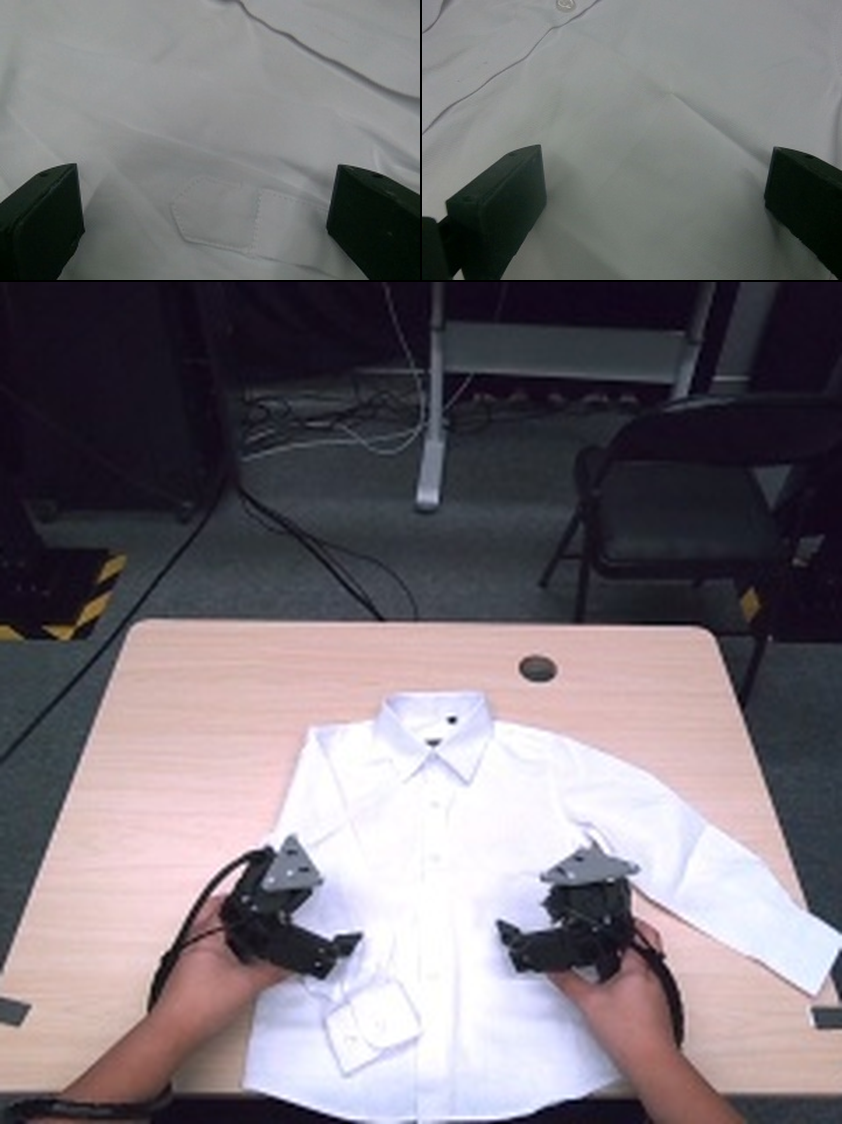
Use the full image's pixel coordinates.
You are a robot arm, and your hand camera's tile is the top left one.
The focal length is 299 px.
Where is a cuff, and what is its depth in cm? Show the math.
Location: (246, 221)
Edges: (268, 259), (285, 194)
Apparent span = √((285 - 268)² + (259 - 194)²) = 67 px
True span ≈ 2.4 cm
Distance from the camera = focal length × true span / apparent span = 299 × 2.4 / 67 = 10.7 cm
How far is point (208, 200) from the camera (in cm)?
10.8
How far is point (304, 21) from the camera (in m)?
0.17
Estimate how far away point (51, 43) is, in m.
0.16
